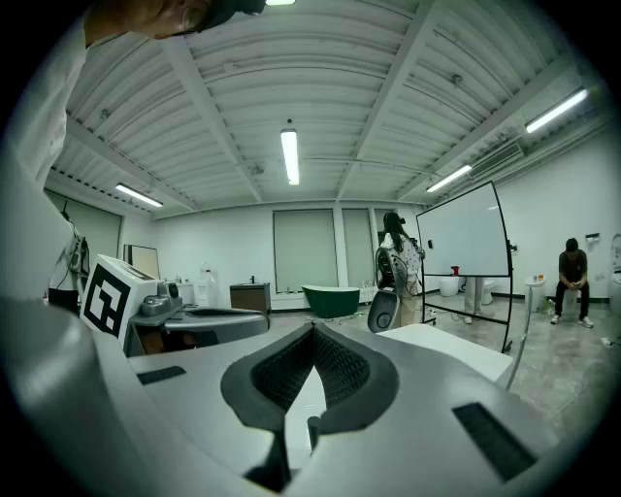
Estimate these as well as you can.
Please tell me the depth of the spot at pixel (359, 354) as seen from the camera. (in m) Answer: 0.06 meters
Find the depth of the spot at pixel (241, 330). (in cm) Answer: 13 centimeters
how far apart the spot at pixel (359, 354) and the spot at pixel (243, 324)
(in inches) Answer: 5 inches
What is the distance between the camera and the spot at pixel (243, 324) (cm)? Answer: 13 centimeters
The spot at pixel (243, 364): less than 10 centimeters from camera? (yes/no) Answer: Yes
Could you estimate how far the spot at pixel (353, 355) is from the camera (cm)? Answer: 7 centimeters
